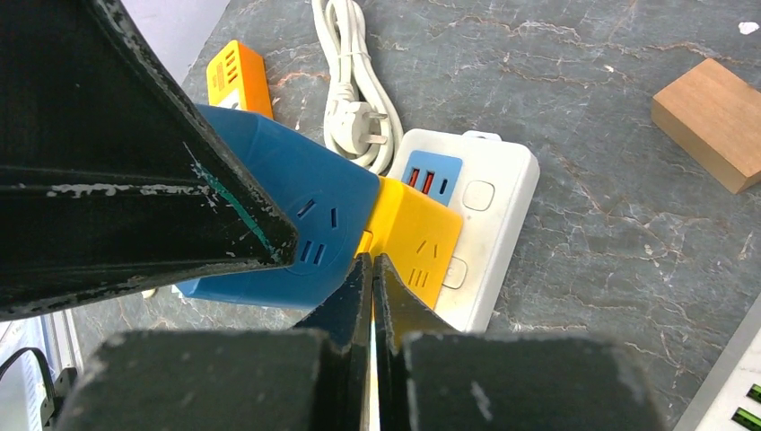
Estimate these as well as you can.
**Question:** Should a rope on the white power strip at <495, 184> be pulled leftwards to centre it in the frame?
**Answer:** yes

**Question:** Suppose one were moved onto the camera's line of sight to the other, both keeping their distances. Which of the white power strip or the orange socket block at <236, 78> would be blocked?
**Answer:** the orange socket block

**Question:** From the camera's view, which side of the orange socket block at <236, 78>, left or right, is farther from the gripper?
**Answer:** left

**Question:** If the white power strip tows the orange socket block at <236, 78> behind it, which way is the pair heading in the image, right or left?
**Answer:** right

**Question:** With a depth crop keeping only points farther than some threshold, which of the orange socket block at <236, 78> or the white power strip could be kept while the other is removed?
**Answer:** the orange socket block

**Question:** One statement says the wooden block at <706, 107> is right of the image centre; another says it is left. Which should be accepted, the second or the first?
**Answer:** the first

